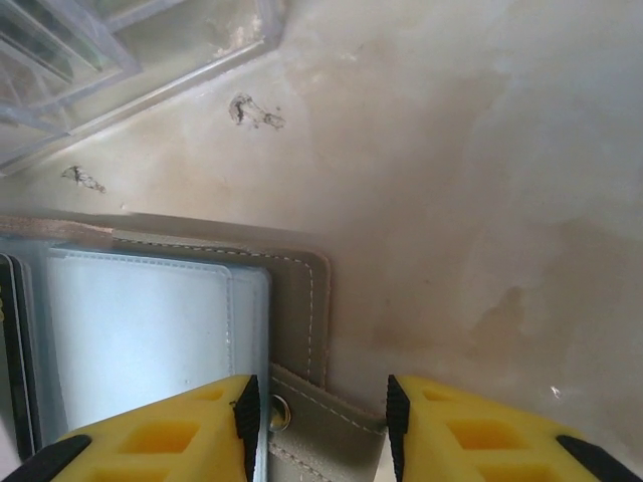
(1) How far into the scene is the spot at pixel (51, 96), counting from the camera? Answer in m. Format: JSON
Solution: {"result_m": 0.11}
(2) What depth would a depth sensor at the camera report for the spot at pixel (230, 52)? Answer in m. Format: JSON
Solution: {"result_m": 0.09}
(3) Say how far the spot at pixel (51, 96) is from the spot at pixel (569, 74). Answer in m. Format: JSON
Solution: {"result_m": 0.12}
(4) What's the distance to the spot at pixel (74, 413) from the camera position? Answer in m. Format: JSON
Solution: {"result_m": 0.11}
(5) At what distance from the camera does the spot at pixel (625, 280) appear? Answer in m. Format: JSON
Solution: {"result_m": 0.08}
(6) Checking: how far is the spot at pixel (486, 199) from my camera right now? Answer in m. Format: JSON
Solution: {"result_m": 0.08}
